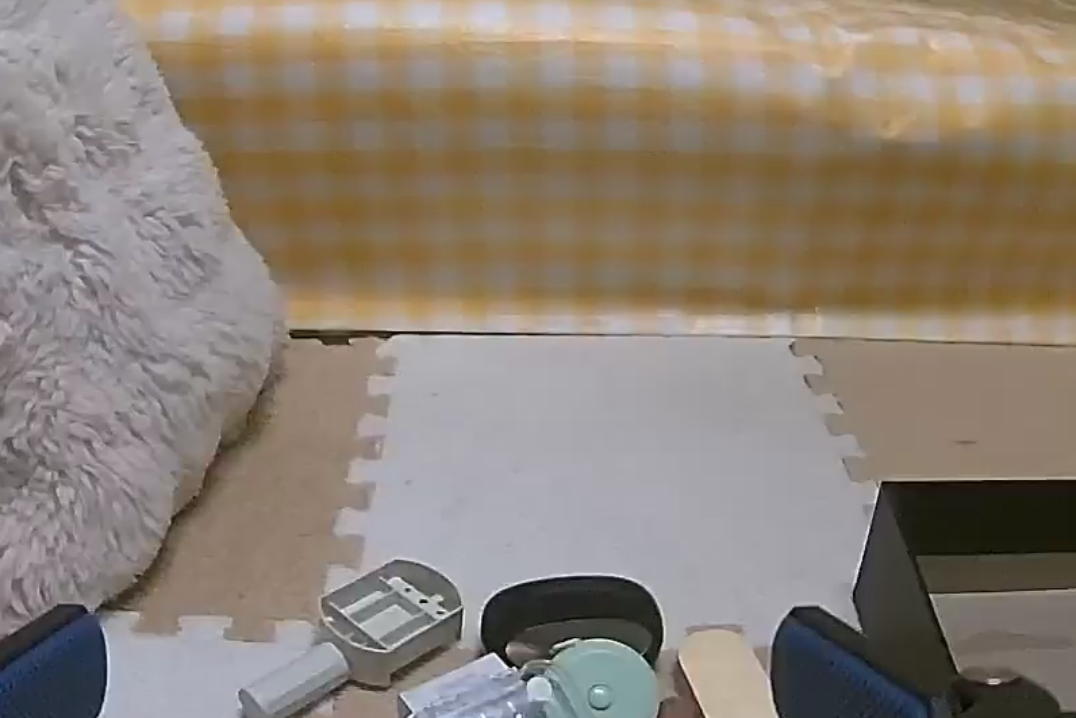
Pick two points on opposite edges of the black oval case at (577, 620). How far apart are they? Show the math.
Actual span ≈ 7.9 cm
Edges: (480, 621), (662, 620)
Span in pixels = √((662 - 480)² + (621 - 620)²) = 182 px
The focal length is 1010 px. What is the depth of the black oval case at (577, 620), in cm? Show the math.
Depth = focal length × actual span / span in pixels = 1010 × 7.9 / 182 = 43.8 cm
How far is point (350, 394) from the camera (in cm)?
63.8
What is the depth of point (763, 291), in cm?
67.4
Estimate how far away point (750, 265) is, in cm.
65.7
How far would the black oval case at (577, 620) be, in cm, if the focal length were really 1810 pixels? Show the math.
Depth = focal length × actual span / span in pixels = 1810 × 7.9 / 182 = 78.6 cm
